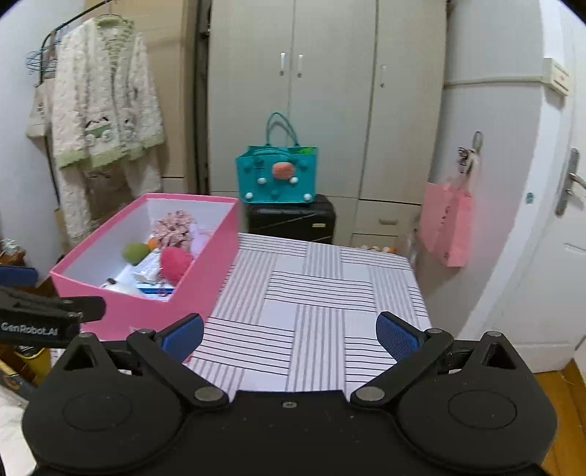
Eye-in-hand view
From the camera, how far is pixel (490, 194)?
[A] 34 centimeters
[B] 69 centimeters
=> [B] 69 centimeters
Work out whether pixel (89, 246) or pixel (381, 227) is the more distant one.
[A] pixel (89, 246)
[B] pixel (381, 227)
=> [B] pixel (381, 227)
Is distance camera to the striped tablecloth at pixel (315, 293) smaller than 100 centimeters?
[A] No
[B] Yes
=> [B] Yes
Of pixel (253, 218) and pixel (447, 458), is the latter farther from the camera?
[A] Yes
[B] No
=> [B] No
